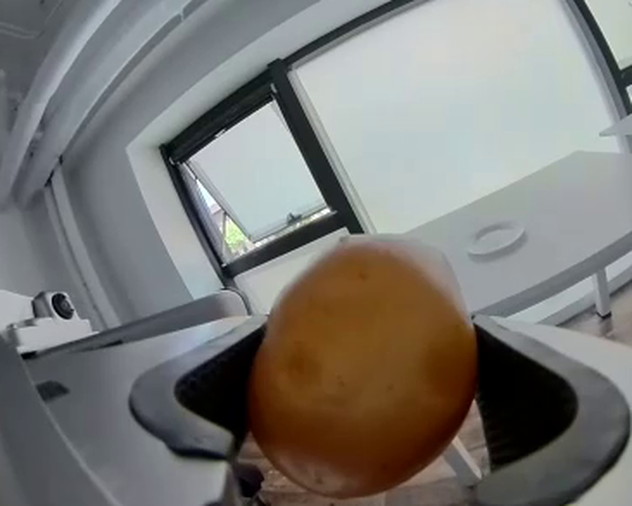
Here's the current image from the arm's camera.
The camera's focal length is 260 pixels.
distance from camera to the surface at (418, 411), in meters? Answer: Close to 0.075 m.
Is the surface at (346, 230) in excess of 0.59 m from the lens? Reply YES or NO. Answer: YES
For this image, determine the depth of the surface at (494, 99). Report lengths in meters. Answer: 0.936 m or so.
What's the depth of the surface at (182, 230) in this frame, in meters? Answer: It's about 1.511 m away.
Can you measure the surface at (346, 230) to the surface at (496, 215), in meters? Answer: About 0.781 m.
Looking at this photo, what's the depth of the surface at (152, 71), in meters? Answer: The surface at (152, 71) sits about 1.058 m away.
